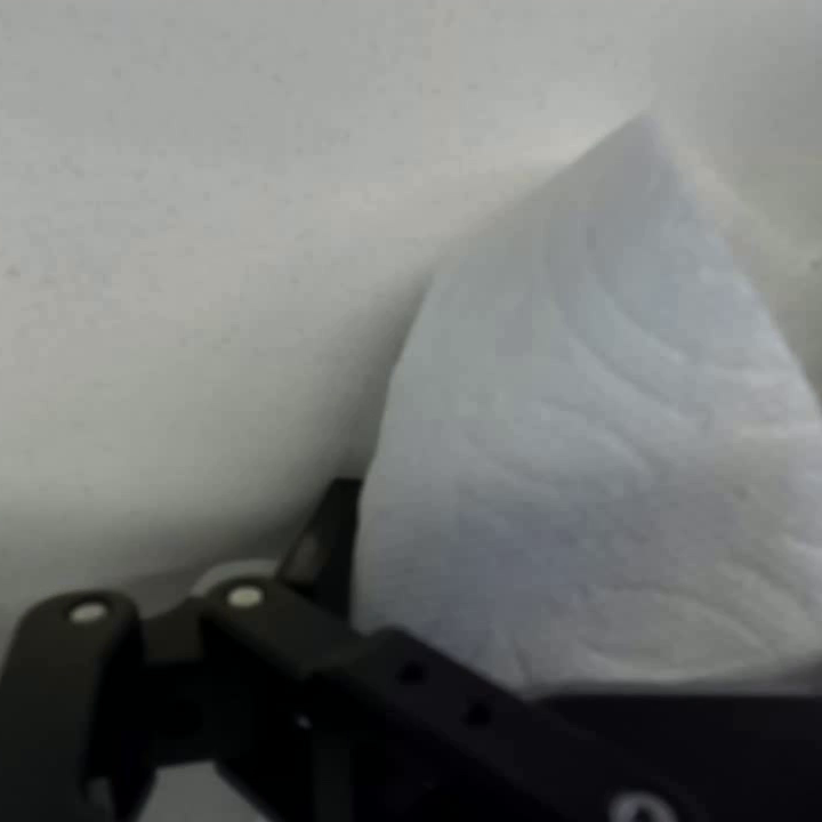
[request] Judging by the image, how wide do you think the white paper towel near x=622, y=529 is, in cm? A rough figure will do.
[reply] I'd say 7 centimeters.
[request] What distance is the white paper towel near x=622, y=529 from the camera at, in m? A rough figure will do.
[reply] About 0.12 meters.
